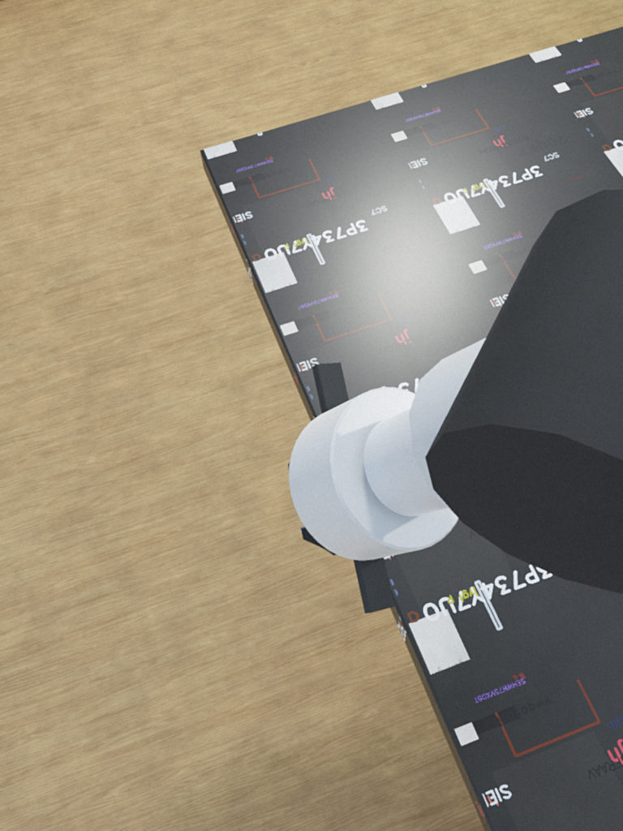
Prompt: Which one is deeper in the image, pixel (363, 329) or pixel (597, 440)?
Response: pixel (363, 329)

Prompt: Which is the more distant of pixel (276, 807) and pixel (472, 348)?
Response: pixel (276, 807)

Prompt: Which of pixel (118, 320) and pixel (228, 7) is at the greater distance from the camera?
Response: pixel (228, 7)

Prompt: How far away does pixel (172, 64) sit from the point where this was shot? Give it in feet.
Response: 6.9

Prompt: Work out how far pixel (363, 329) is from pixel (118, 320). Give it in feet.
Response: 3.6

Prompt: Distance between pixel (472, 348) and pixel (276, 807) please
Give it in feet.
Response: 3.6

